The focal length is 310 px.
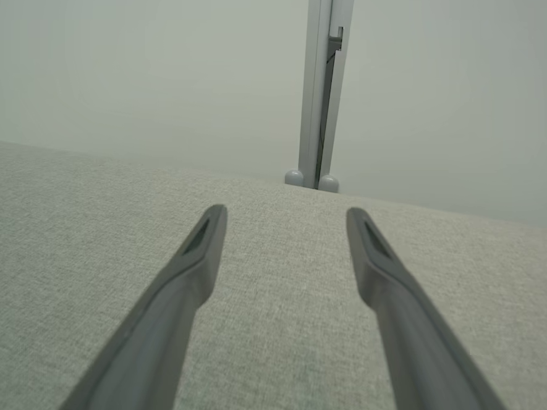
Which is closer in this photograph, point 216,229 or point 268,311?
point 216,229

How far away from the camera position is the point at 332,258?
20.8 centimetres

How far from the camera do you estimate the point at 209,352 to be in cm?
14.6

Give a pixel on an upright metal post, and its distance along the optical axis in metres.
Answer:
(318, 84), 0.512 metres

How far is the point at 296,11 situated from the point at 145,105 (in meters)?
0.357

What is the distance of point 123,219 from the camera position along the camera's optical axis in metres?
0.240

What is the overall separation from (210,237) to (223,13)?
52.6 cm

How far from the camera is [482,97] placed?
438 mm

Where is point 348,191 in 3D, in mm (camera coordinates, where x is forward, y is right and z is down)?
(586, 147, -27)

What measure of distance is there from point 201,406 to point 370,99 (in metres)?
0.487

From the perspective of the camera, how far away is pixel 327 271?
0.195 meters

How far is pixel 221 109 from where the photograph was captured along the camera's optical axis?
1.911 ft

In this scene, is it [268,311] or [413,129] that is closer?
[268,311]

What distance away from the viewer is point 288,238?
225mm

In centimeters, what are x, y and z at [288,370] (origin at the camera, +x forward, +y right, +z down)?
(13.9, 0.7, 7.6)

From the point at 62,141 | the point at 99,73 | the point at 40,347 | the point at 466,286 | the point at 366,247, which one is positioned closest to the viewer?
the point at 366,247

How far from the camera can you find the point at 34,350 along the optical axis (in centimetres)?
14.5

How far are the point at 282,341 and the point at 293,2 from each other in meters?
0.490
